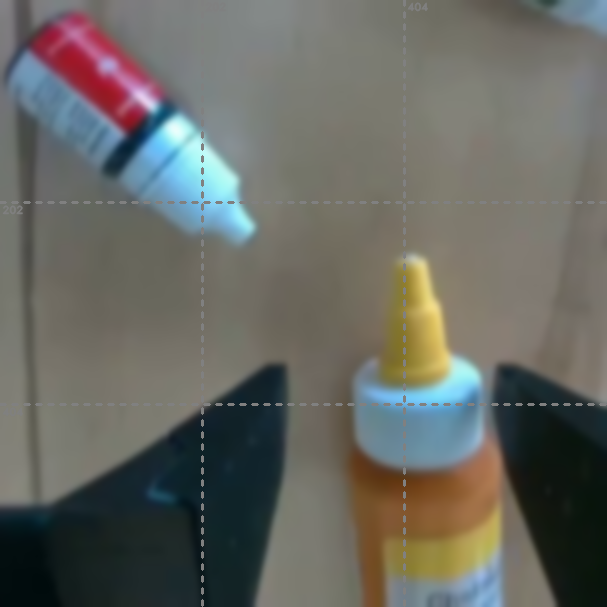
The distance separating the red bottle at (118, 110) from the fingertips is 73 millimeters.
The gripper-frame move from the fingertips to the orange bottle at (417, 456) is 2 millimeters to the right, 8 millimeters down and 9 millimeters back.
